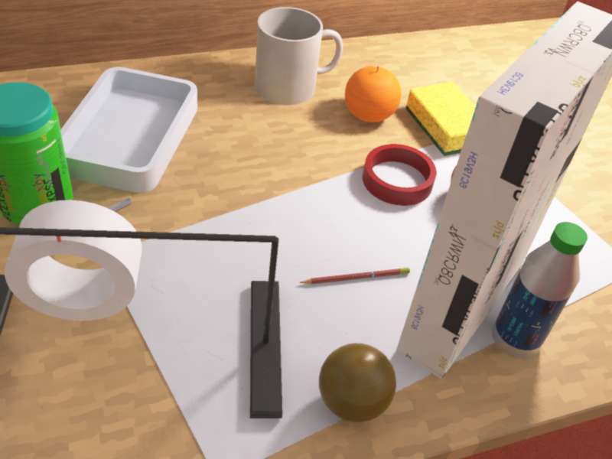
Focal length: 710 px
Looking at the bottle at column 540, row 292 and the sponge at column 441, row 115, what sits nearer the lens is the bottle.
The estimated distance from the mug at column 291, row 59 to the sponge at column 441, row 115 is nine inches.
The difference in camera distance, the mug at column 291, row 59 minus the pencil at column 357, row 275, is seven inches.
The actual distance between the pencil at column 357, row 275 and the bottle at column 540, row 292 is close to eight inches.
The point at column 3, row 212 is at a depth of thirty-one inches.
